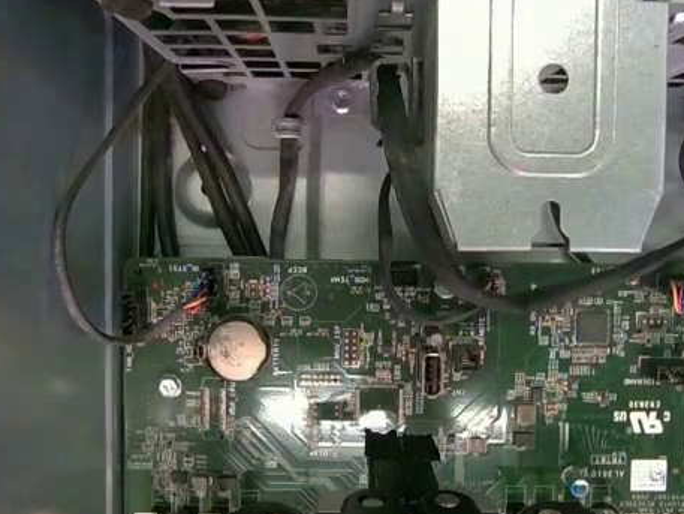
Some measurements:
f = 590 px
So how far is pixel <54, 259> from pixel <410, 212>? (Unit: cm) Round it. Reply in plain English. Best guess: 10 centimeters.
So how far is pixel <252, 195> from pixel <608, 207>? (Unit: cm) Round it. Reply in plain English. Best guess: 13 centimeters.
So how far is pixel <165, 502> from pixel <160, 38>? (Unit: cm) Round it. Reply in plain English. Best guess: 16 centimeters.
